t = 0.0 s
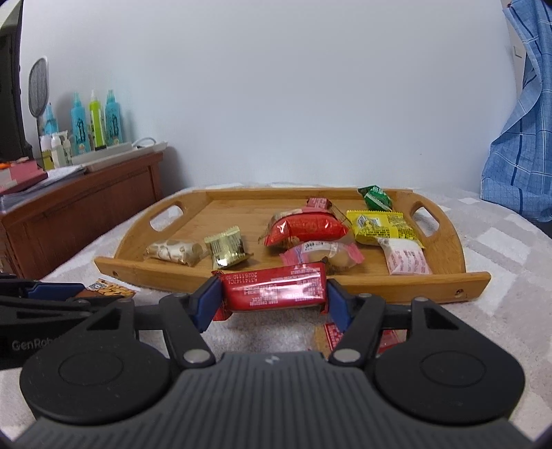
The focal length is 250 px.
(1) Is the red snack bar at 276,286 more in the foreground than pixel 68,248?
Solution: Yes
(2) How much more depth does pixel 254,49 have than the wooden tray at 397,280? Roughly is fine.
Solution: 38 centimeters
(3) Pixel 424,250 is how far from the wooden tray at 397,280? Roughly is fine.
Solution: 9 centimeters
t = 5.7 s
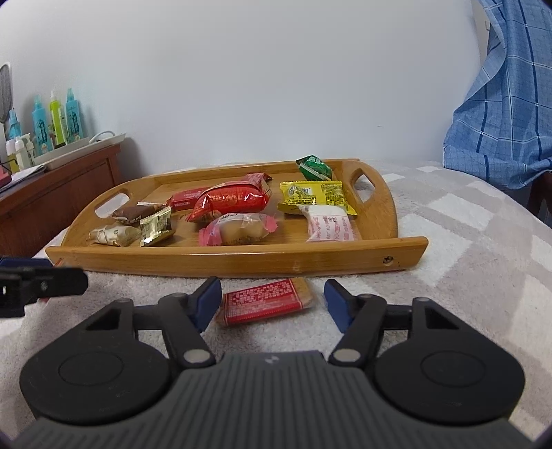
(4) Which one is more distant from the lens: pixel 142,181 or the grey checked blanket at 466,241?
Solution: Pixel 142,181
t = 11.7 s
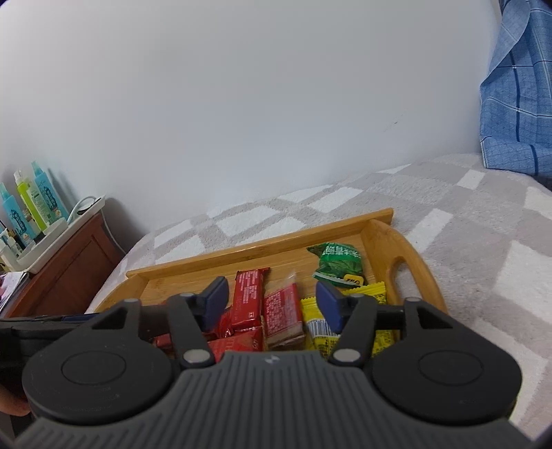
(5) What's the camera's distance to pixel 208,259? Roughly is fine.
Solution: 31 centimeters
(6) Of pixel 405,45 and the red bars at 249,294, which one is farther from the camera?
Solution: Pixel 405,45
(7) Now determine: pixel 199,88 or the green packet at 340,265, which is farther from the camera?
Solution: Pixel 199,88
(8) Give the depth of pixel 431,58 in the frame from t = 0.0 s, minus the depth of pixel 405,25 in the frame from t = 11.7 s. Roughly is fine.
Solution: 13 centimeters
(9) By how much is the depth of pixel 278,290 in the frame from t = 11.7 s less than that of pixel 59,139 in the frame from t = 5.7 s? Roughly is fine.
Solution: 28 centimeters
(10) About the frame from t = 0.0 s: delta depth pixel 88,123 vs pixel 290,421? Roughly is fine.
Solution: 51 centimeters
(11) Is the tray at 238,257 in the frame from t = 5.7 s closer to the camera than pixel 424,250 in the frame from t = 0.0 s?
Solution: Yes
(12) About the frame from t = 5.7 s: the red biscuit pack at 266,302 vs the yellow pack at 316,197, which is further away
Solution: The yellow pack
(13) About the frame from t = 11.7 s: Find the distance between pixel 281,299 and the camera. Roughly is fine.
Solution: 22 centimeters
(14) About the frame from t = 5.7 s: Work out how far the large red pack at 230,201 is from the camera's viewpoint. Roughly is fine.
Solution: 24 centimeters
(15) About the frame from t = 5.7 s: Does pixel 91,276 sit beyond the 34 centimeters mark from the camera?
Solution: No
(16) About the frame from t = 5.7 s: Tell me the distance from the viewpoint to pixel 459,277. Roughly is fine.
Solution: 16 centimeters
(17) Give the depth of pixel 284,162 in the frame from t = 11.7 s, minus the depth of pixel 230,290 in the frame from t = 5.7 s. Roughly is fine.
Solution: 32 centimeters
